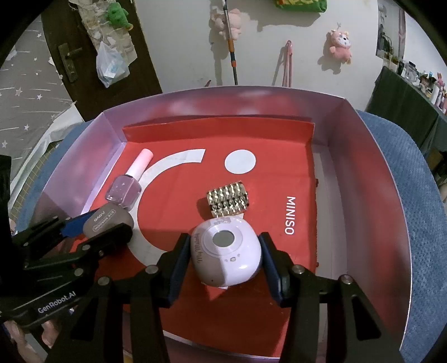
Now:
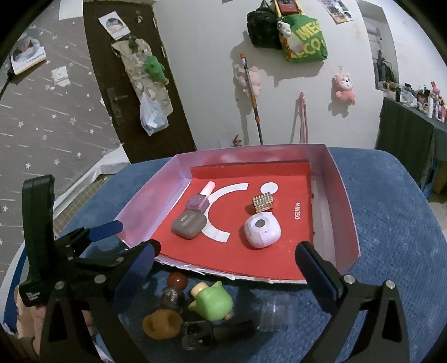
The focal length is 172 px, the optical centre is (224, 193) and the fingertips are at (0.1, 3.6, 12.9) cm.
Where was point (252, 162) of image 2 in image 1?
[218, 115]
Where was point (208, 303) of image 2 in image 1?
out of view
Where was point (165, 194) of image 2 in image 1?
[93, 170]
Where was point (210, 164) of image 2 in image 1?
[153, 120]
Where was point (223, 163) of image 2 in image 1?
[173, 116]
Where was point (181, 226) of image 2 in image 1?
[92, 232]
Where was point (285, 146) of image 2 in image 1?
[272, 91]
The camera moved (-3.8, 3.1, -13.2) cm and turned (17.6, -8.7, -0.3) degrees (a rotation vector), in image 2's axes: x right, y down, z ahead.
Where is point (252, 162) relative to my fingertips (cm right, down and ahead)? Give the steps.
Match in image 1: (218, 115)
Lens distortion: too large to triangulate
Depth by eye ≈ 33.0 cm
Right of the camera ≈ 5.7 cm
Down from the camera ≈ -6.3 cm
From the fingertips = (right, down, depth) - fingertips = (5.7, -6.3, 33.0) - (0.1, 3.6, 12.9) = (5.6, -9.9, 20.1) cm
Between the fingers? no
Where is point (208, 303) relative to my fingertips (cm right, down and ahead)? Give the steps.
Match in image 1: out of view, so can't triangulate
Depth by eye ≈ 14.6 cm
Right of the camera ≈ -1.6 cm
Down from the camera ≈ 11.0 cm
From the fingertips = (right, down, depth) - fingertips = (-1.6, 11.0, 14.6) - (0.1, 3.6, 12.9) = (-1.7, 7.4, 1.7) cm
Between the fingers? no
